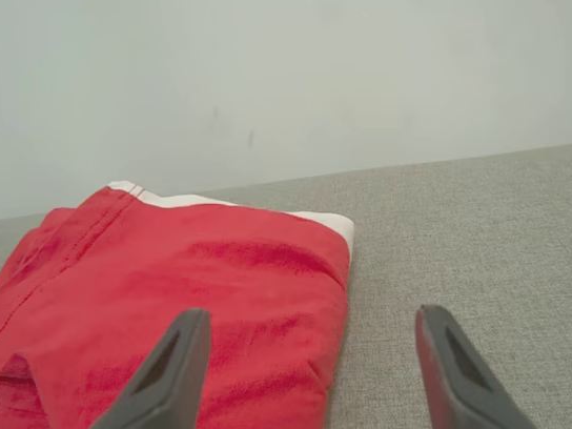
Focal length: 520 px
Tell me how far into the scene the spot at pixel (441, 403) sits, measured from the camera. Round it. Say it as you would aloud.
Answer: nine centimetres
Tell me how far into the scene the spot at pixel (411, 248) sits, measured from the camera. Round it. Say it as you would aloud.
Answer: thirty centimetres
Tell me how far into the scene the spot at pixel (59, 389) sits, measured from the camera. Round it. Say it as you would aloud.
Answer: eighteen centimetres
